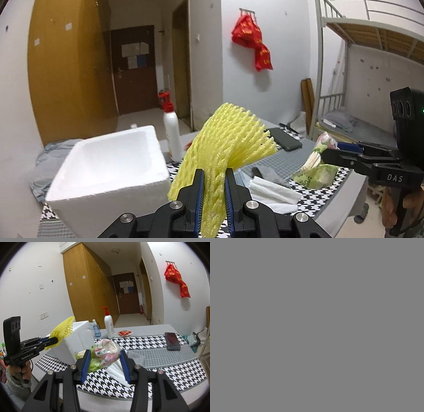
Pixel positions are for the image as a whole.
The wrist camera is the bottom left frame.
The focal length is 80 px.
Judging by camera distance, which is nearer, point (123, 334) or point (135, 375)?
point (135, 375)

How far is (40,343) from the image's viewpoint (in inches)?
5.64

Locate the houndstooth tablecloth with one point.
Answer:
(170, 367)

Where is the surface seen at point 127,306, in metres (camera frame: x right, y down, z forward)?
(1.107, -1.224, 3.739)

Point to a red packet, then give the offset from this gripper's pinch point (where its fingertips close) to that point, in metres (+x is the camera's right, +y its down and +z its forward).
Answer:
(124, 333), offset (0.122, -0.023, 0.364)

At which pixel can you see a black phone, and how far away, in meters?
(172, 341), 0.307 meters

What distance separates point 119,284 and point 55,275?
3016 millimetres

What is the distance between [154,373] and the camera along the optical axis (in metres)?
0.066

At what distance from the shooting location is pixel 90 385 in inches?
9.22

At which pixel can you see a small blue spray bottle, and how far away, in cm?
(96, 330), 56.3 cm

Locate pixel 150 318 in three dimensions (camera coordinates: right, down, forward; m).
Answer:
(1.633, -0.471, 2.569)

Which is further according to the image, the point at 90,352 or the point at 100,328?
the point at 100,328

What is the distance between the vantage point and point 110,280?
287.9 cm

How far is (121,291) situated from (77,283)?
104.72 inches

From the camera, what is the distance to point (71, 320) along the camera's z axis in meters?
0.187

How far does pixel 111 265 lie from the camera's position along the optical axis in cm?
297.4

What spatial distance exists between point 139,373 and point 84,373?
57 millimetres

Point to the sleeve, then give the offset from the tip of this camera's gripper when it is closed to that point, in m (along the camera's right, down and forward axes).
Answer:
(63,328), offset (-0.099, -0.042, 0.040)

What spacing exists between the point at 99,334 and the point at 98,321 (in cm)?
114.3

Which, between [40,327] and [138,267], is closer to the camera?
[40,327]

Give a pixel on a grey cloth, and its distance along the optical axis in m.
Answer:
[135,357], 0.280 m

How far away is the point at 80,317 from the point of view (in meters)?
1.748

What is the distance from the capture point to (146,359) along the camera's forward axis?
0.945 feet
